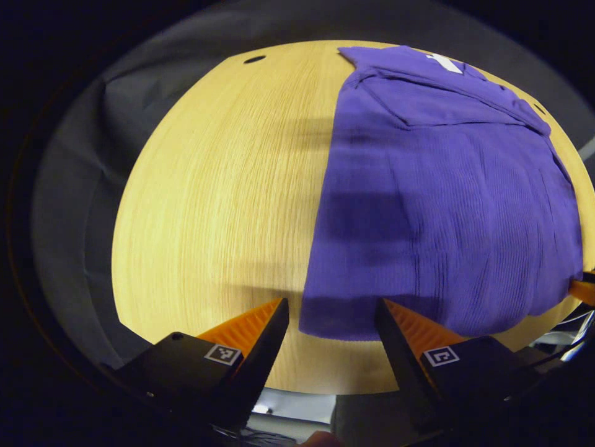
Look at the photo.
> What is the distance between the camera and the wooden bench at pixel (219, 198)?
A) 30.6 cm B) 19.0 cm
B
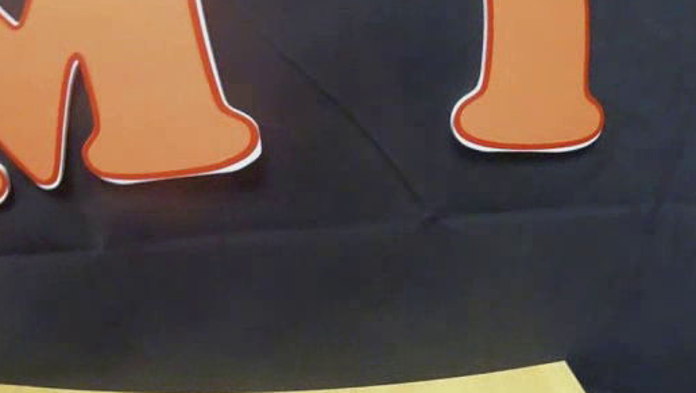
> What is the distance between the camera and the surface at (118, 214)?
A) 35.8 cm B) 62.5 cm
A
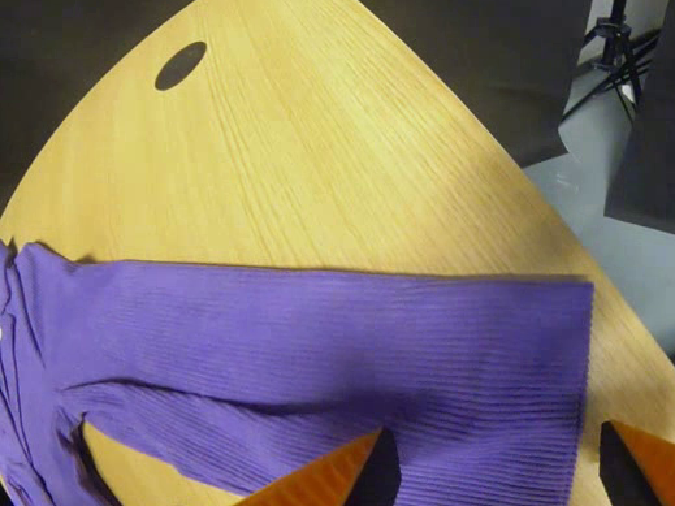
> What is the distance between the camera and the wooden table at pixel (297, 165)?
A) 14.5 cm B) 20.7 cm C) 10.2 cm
B
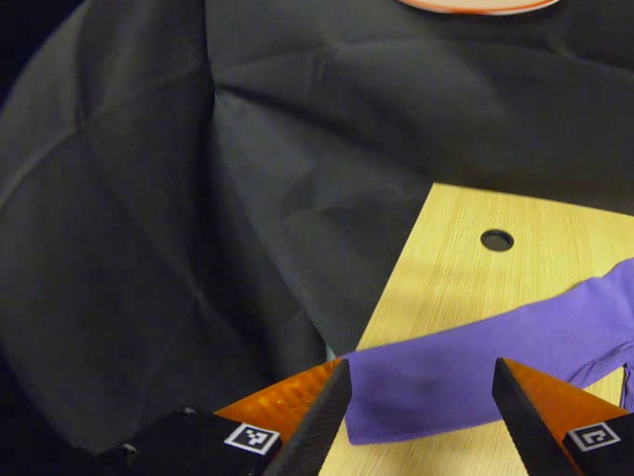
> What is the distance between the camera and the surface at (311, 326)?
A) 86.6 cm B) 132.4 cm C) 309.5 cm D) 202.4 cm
A
